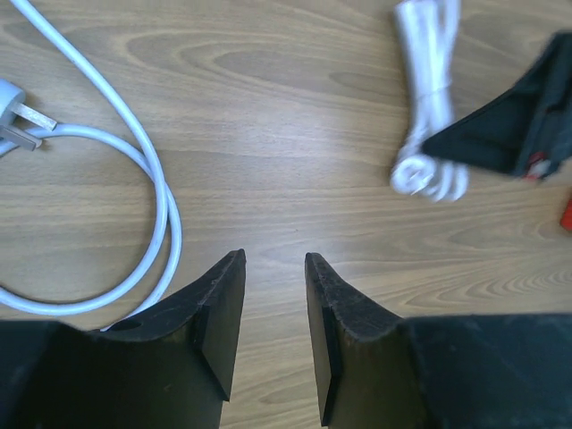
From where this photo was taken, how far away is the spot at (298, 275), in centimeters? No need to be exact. 30
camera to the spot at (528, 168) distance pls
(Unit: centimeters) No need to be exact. 25
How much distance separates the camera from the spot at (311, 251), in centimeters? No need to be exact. 30
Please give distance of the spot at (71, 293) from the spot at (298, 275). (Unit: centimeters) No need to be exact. 17
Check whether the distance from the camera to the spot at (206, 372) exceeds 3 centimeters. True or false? true
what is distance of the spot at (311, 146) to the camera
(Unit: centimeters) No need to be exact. 29
